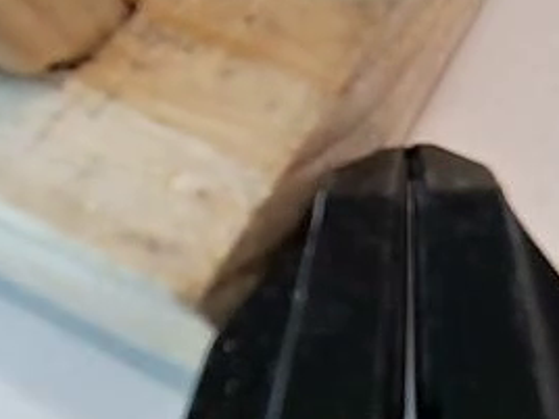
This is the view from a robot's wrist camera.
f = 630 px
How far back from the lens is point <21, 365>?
That's 10.2 centimetres.
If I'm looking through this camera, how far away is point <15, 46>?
8.3 centimetres, roughly.
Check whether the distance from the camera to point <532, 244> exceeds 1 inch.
yes
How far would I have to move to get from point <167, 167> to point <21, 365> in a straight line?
That's roughly 4.3 centimetres.
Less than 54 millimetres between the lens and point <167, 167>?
no
